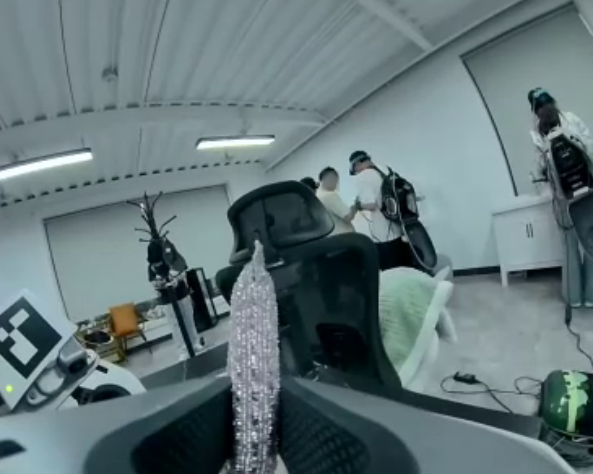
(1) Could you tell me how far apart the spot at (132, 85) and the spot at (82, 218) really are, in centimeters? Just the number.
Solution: 253.0
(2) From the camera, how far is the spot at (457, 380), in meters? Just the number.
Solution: 1.191
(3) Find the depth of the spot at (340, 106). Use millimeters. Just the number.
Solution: 3491
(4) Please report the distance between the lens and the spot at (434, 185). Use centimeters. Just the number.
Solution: 294.5
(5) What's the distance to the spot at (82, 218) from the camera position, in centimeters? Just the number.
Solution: 304.6
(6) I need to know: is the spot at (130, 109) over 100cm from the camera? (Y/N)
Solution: Y
